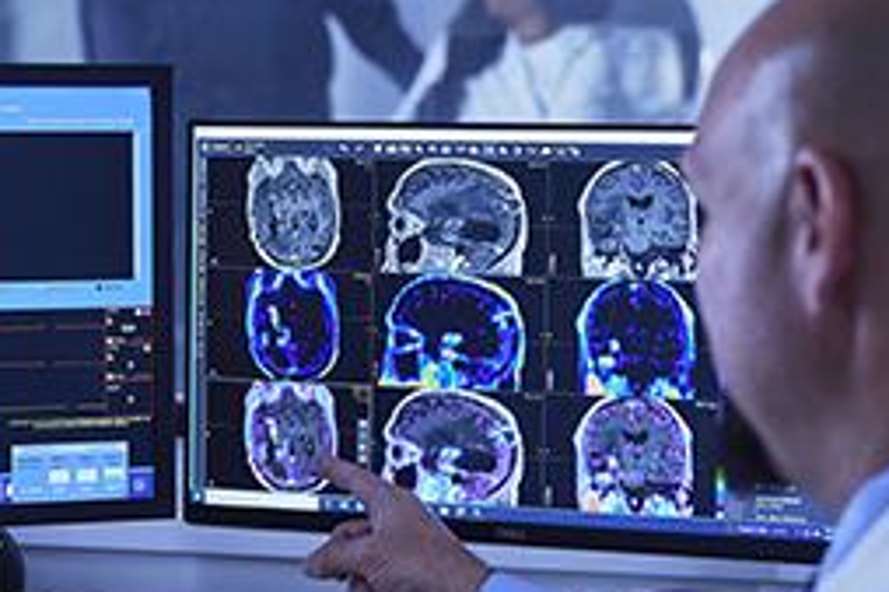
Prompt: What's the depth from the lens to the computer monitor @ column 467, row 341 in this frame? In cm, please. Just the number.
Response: 199.8

